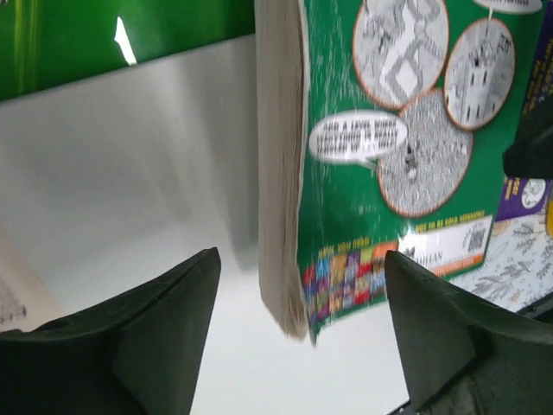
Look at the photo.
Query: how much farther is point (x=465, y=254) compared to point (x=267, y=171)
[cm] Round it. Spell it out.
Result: five centimetres
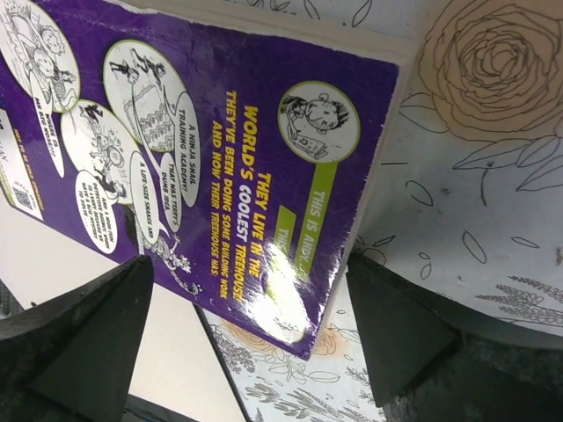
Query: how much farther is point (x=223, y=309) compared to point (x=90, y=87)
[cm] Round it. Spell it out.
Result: four centimetres
